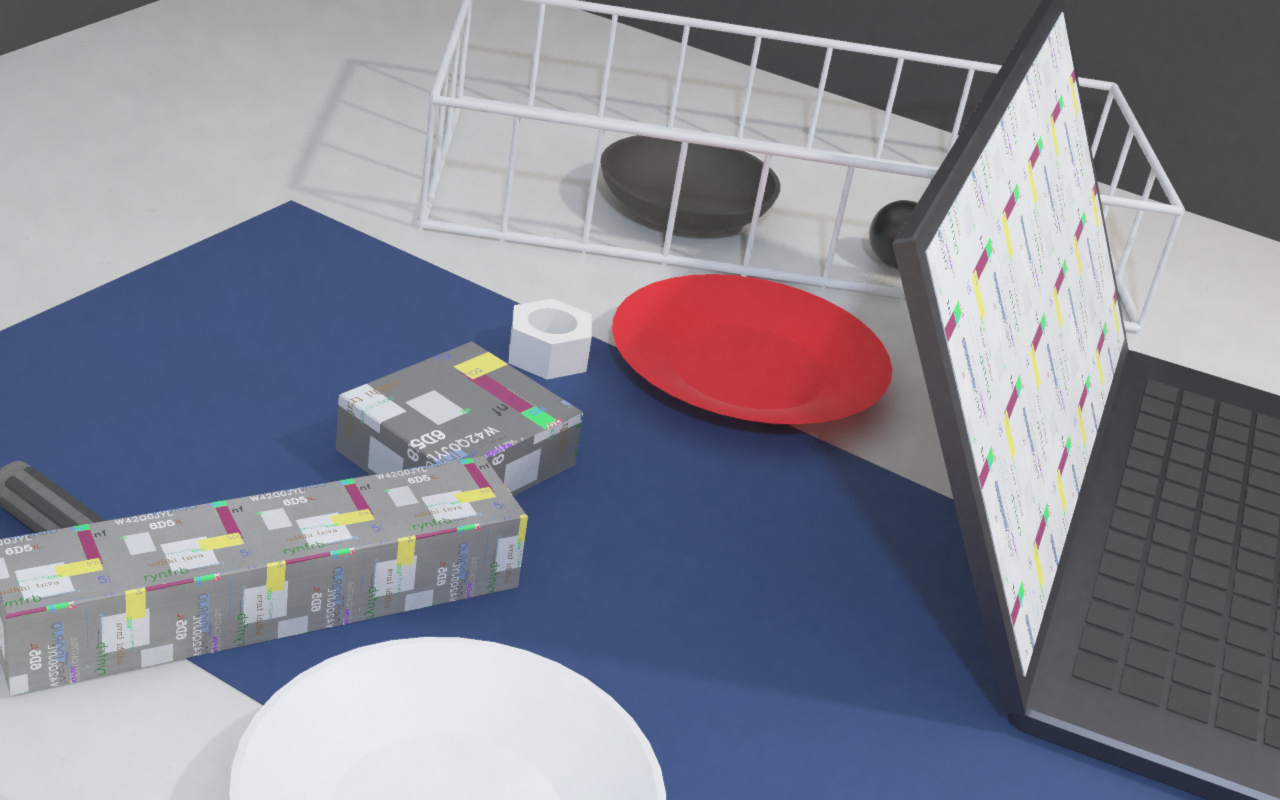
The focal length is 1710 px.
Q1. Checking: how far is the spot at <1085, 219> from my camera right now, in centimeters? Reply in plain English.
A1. It's about 85.0cm away.

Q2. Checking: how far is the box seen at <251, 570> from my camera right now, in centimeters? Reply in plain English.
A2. It's about 62.6cm away.

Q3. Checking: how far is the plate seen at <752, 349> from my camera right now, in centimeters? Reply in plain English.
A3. It's about 88.0cm away.

